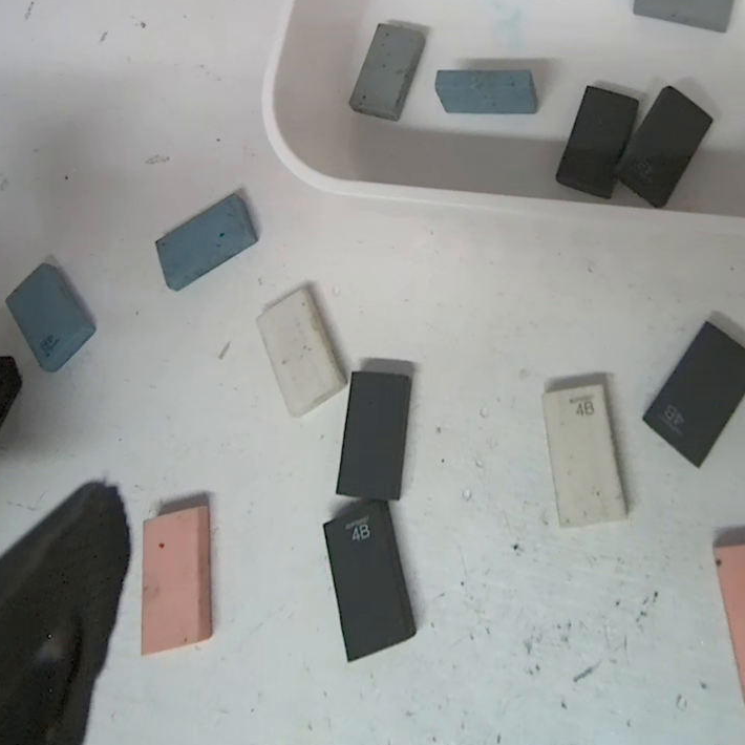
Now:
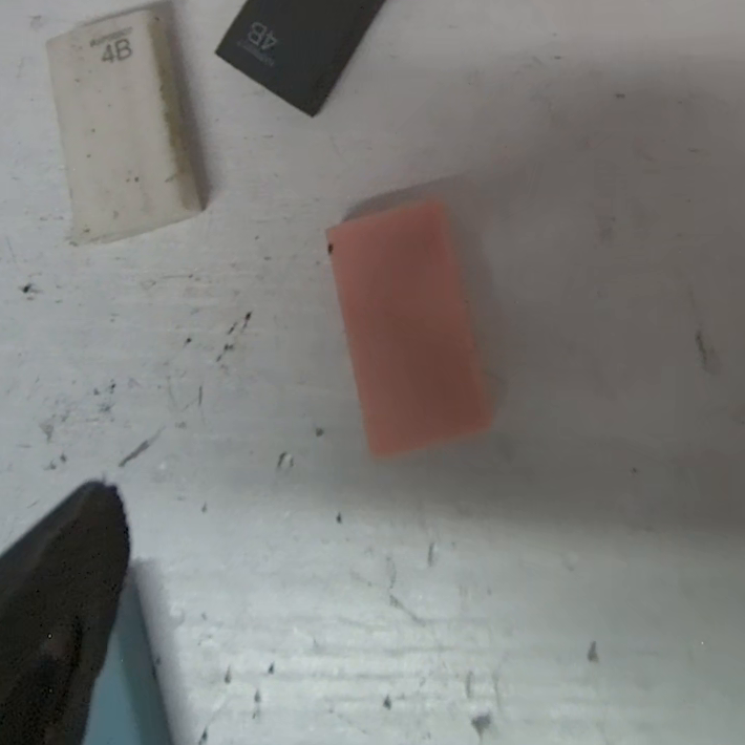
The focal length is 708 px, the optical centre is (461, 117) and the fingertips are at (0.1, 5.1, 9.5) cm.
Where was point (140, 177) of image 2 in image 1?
[599, 492]
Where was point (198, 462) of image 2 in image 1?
[624, 689]
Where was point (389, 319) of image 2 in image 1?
out of view
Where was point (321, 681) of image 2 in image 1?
out of view
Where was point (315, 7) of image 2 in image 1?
[705, 401]
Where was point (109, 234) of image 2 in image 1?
[573, 523]
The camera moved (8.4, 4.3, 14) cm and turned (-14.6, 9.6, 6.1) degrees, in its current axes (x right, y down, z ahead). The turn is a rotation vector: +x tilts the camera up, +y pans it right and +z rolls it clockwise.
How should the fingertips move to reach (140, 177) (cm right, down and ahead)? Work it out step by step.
Match in image 1: (599, 492)
Lens distortion: small
Corrected for the turn = (599, 492) rotated by (14.6, -9.6, -6.1) degrees = (497, 271)
Shift in x = 497 - 140 = 357 px
Pixels from centre = 497 - 461 = 36 px
Depth = (focal length * move right - pixels from centre * move ahead) / shift = (708 * 8.4 - 36 * 14) / 357 = (5947.2 - 504) / 357 = 5443.2 / 357 = 15.2 cm
Right of the camera = (x - centre x) * depth / focal length = (140 - 461) * 15.2 / 708 = -6.9 cm
Down from the camera = (y - centre y) * depth / focal length = (177 - 117) * 15.2 / 708 = 1.3 cm
Offset = (right, down, depth) - fingertips = (-6.9, 1.3, 15.2) - (0.1, 5.1, 9.5) = (-7.0, -3.8, 5.7) cm
Between the fingers? no
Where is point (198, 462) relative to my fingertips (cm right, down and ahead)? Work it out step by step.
Match in image 1: (624, 689)
Lens distortion: small
Corrected for the turn = (624, 689) rotated by (14.6, -9.6, -6.1) degrees = (529, 416)
Shift in x = 529 - 198 = 331 px
Pixels from centre = 529 - 461 = 68 px
Depth = (focal length * move right - pixels from centre * move ahead) / shift = (708 * 8.4 - 68 * 14) / 331 = (5947.2 - 952) / 331 = 4995.2 / 331 = 15.1 cm
Right of the camera: about -5.6 cm
Down from the camera: about 6.9 cm
Offset = (right, down, depth) - fingertips = (-5.6, 6.9, 15.1) - (0.1, 5.1, 9.5) = (-5.7, 1.8, 5.6) cm
Between the fingers? no
